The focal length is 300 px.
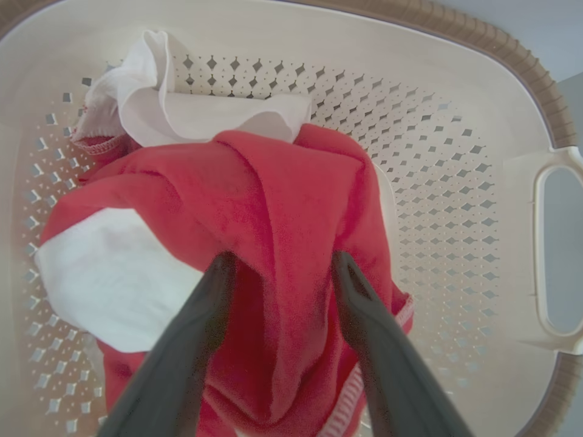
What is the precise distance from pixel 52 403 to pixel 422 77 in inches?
11.37

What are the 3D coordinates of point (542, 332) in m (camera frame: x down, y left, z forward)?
(0.060, -0.133, 0.151)

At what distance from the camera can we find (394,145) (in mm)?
234

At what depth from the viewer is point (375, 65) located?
0.635ft

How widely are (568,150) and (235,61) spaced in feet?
0.619

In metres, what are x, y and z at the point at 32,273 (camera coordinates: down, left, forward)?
(0.035, 0.167, 0.180)

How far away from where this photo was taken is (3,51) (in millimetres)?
138

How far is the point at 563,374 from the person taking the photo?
13.8cm

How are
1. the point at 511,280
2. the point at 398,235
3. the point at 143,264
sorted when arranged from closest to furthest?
the point at 143,264 → the point at 511,280 → the point at 398,235

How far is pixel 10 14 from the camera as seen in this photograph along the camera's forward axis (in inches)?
5.03

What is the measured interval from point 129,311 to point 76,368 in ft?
0.324

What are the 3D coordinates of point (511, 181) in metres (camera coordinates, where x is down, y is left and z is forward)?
(-0.022, -0.127, 0.172)

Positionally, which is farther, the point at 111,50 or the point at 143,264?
the point at 111,50

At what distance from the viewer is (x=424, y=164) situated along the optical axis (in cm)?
21.8

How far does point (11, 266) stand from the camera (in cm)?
16.3

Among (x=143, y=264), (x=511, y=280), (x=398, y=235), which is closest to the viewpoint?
(x=143, y=264)

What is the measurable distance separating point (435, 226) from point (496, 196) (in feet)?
0.144

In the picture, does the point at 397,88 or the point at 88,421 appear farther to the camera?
the point at 397,88

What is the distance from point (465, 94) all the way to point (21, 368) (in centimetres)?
29.9

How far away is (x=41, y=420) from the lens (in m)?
0.133

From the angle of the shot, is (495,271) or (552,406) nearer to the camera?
(552,406)

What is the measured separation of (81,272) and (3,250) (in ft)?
0.248

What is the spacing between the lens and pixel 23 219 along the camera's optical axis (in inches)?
7.06
